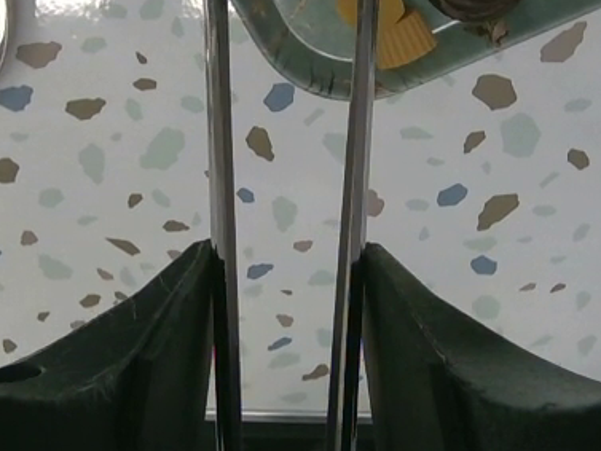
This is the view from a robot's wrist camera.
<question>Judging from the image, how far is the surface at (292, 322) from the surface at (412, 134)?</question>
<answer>approx 0.136 m</answer>
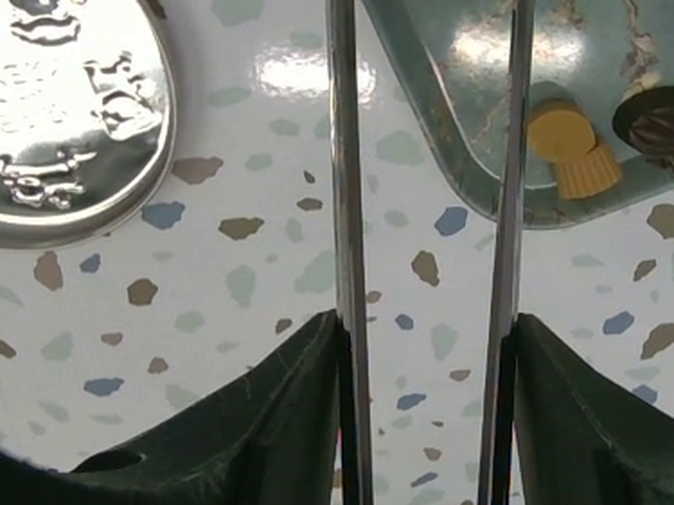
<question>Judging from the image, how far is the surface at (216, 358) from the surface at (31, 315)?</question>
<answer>approx 0.083 m</answer>
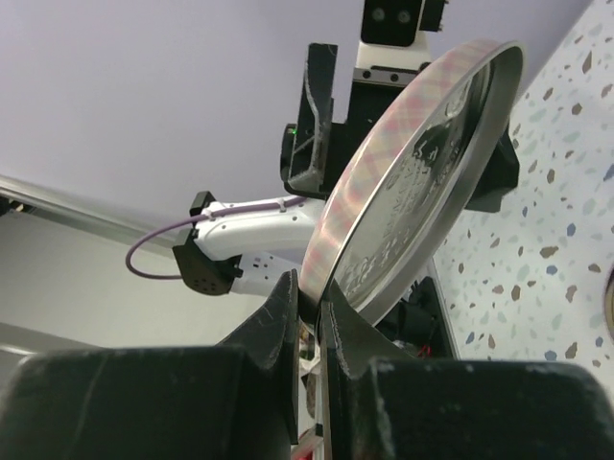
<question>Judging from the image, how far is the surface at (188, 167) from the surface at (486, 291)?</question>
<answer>approx 0.606 m</answer>
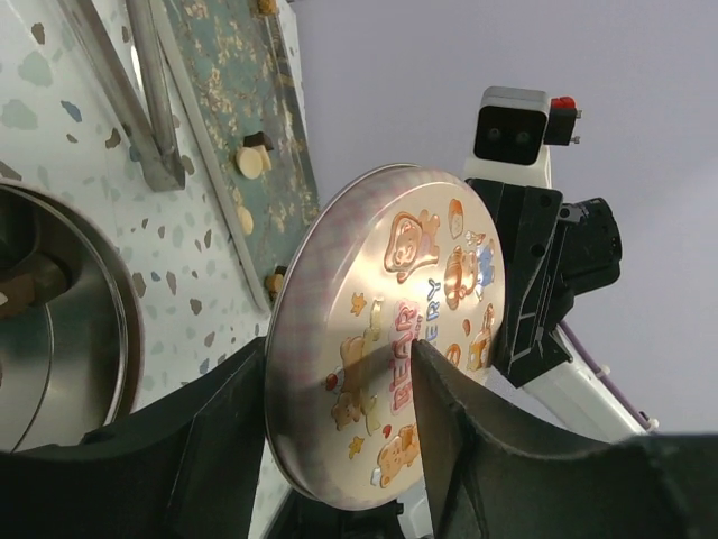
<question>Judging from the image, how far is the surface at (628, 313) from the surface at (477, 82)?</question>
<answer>approx 0.480 m</answer>
